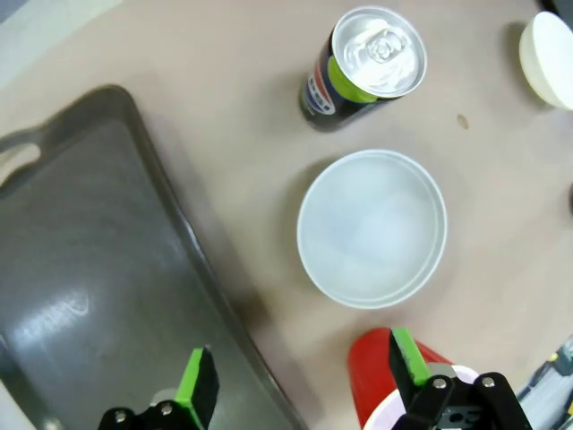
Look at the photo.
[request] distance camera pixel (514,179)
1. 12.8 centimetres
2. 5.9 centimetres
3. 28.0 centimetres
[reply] 3.
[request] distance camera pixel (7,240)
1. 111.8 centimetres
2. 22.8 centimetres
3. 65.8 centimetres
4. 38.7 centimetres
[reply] 2.
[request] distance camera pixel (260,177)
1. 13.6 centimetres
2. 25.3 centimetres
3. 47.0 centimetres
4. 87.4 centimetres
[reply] 2.
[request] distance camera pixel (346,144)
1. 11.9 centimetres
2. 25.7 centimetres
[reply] 2.
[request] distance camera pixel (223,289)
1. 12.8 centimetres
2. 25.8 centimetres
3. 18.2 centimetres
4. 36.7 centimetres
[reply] 2.
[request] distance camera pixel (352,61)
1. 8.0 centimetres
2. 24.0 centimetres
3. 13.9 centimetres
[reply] 3.
